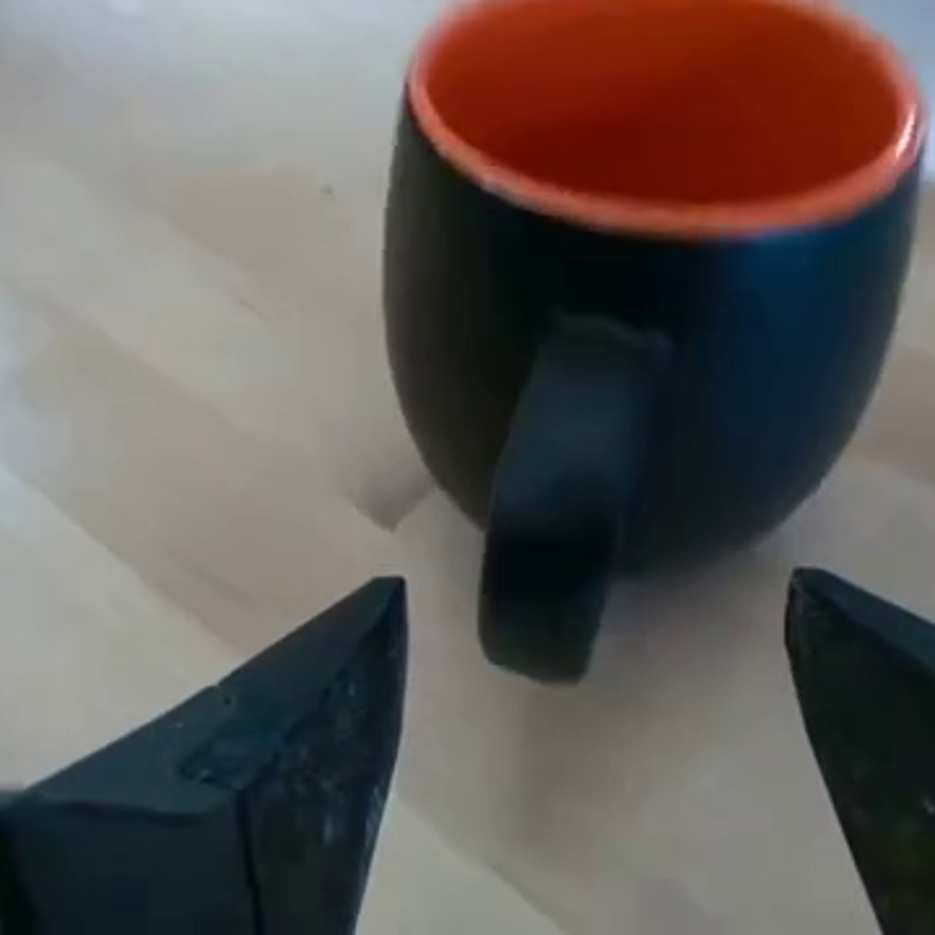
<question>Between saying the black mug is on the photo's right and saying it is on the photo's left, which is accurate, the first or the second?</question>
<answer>the first</answer>
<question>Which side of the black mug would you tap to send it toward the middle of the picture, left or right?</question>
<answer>right</answer>
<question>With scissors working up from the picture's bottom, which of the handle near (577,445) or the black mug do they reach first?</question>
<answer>the handle</answer>
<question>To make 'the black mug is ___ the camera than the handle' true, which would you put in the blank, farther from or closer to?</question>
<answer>farther from</answer>
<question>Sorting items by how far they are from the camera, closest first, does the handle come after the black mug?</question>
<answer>no</answer>
